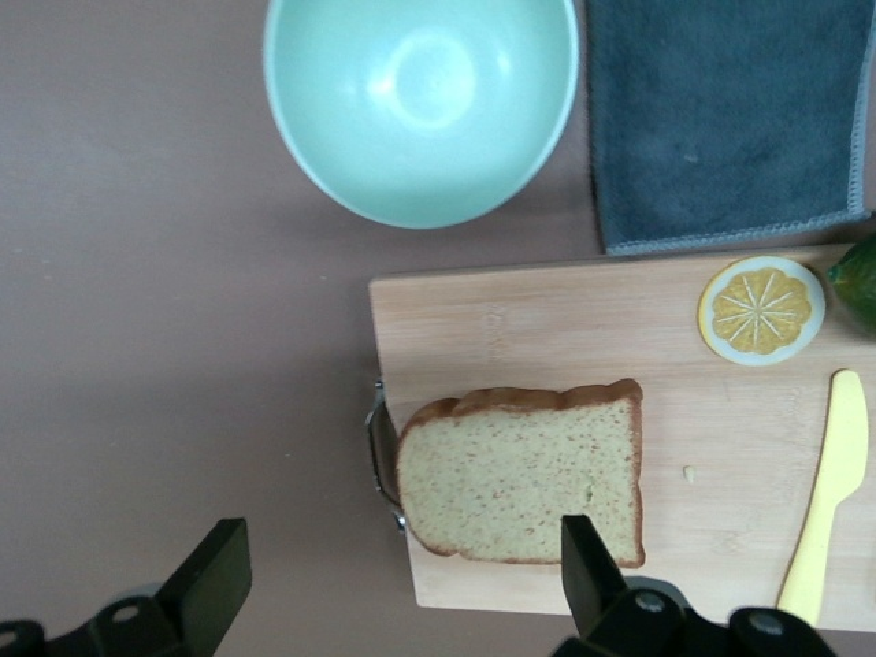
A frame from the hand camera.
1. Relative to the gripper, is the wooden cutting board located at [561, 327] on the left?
nope
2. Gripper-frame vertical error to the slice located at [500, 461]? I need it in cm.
The gripper should go 3 centimeters down.
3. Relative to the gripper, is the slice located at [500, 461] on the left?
nope
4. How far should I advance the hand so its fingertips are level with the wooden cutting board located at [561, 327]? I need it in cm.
That'd be 13 centimeters.
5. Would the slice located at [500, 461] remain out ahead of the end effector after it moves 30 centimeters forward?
nope
